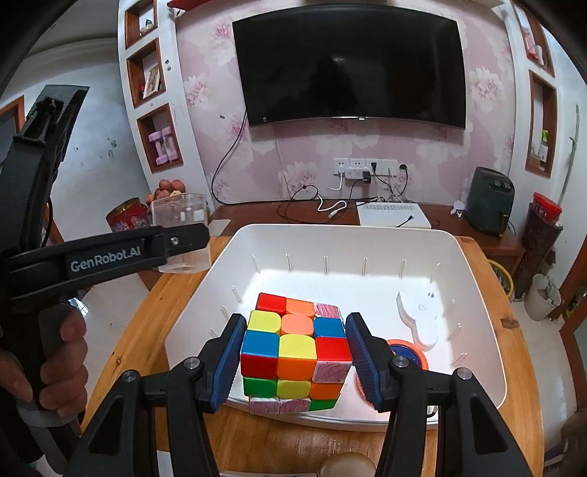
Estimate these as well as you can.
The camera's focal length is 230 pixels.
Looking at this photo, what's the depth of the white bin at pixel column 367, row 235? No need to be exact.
31 cm
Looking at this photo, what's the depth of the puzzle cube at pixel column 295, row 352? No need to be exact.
9 cm
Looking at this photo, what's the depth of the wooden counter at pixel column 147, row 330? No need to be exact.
30 cm
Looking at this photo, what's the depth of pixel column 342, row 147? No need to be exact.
104 cm
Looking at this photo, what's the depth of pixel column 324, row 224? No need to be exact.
105 cm
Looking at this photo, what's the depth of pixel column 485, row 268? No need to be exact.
31 cm
